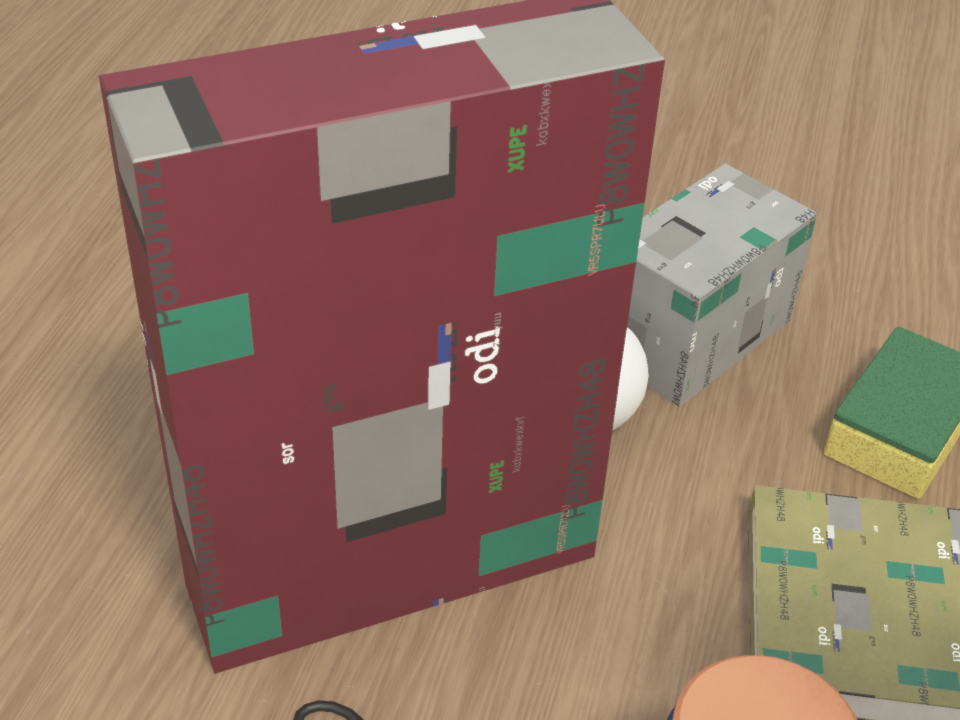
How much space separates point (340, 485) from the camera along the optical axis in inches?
23.56

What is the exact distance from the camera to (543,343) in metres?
0.589

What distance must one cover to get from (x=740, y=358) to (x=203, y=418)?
1.232ft

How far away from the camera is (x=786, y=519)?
705mm

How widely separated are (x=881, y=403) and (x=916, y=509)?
6.3 centimetres

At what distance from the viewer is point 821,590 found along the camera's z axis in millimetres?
673

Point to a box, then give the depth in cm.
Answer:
(385,306), 54.1 cm

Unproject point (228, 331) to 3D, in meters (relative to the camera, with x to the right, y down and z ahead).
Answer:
(-0.092, -0.010, 0.519)

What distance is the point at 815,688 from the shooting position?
0.518 metres

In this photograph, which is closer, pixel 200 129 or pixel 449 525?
pixel 200 129

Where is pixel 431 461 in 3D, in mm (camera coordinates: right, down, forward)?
(-21, 44, 611)

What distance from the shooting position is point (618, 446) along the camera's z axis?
30.12 inches

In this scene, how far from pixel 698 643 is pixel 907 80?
21.54 inches

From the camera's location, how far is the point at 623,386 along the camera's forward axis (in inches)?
28.72

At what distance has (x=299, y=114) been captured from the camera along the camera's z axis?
47.9cm

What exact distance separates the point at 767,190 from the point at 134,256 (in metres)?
0.404

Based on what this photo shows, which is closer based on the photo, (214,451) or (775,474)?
(214,451)

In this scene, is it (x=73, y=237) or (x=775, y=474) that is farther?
(x=73, y=237)
